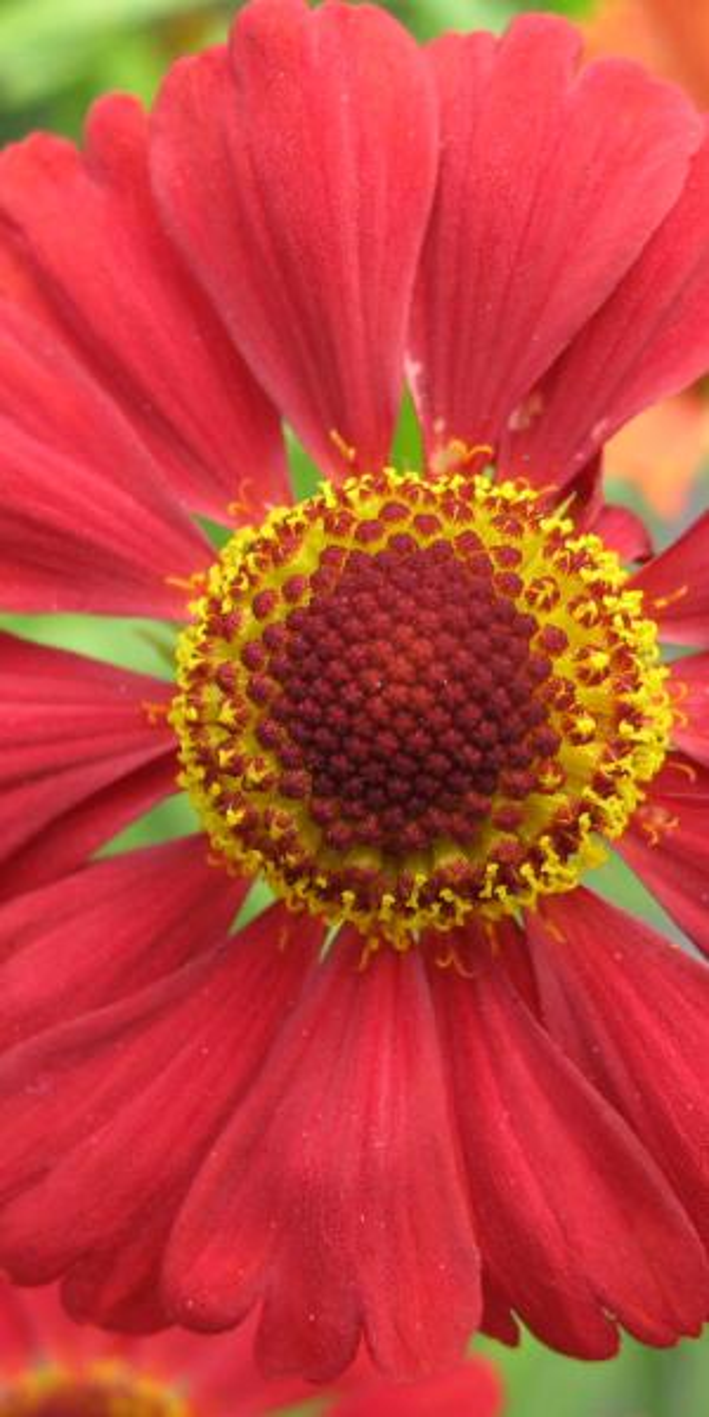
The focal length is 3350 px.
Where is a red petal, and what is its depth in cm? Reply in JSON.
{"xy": [530, 216], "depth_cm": 13.7}
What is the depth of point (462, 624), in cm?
13.2
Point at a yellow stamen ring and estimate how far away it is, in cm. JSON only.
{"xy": [419, 702], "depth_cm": 13.1}
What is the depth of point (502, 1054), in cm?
13.4
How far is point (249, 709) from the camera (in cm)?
13.5
